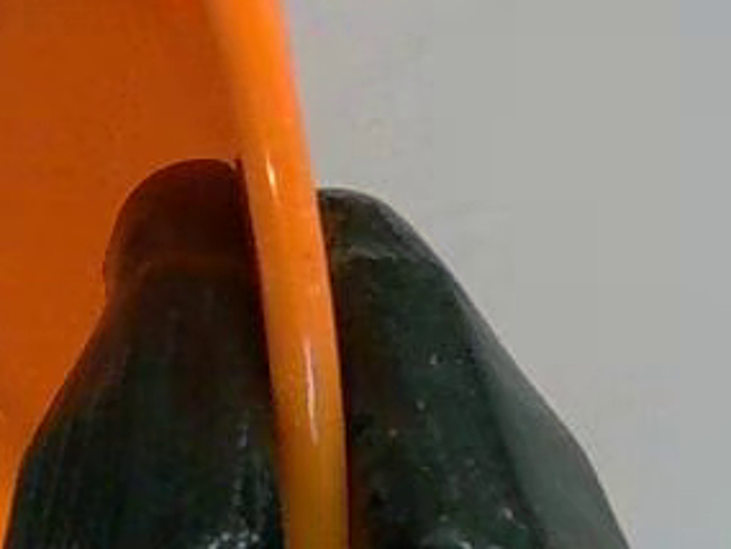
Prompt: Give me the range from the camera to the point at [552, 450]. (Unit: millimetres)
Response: 66 mm

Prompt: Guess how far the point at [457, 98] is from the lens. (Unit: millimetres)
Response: 276 mm

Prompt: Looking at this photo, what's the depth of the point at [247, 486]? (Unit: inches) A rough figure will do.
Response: 2 in

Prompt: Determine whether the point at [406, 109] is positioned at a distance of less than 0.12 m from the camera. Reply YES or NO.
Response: NO

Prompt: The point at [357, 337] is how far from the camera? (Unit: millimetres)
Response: 67 mm

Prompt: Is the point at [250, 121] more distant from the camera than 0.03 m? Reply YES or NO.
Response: YES

